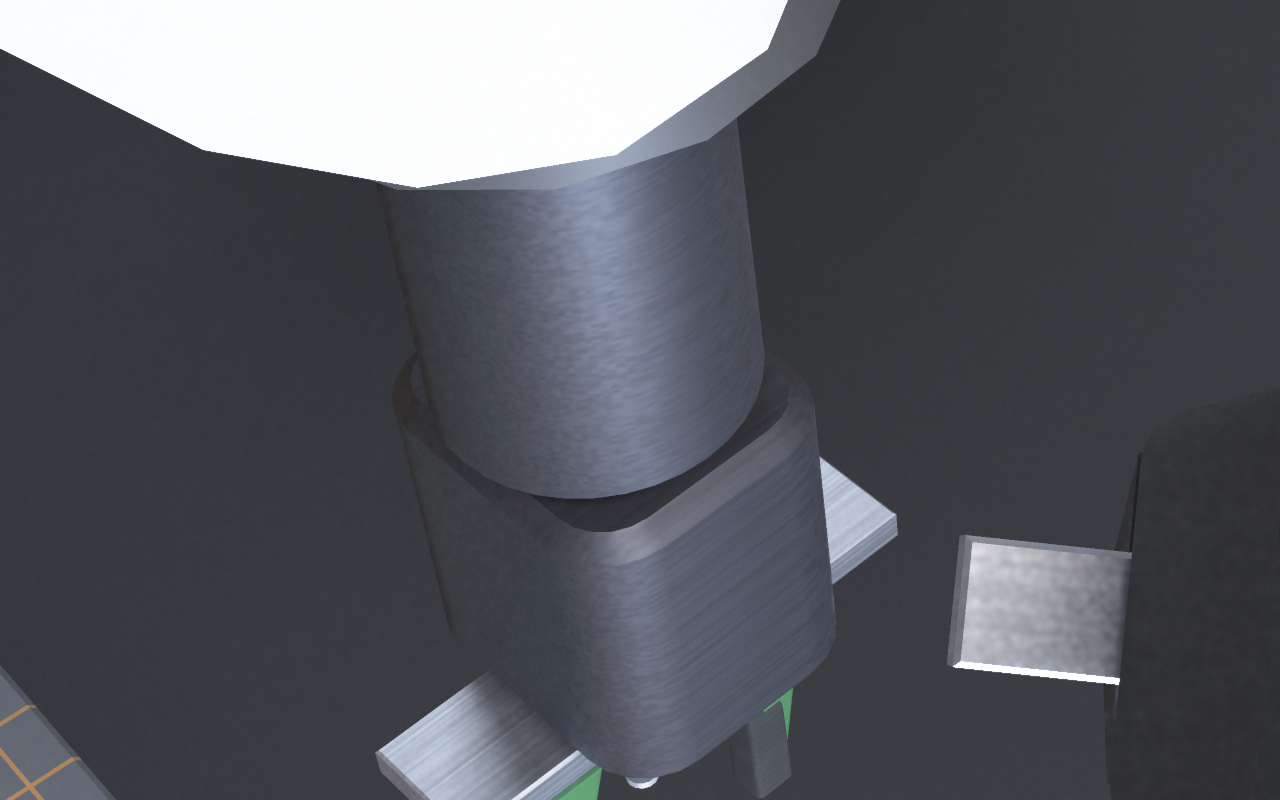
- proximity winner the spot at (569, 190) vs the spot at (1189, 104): the spot at (569, 190)
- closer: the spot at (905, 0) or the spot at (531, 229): the spot at (531, 229)
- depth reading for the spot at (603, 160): 34.5 cm
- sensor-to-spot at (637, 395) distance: 39.7 cm
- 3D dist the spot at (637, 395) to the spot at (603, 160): 5.9 cm
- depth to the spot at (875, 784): 185.4 cm
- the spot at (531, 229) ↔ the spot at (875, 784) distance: 150.9 cm
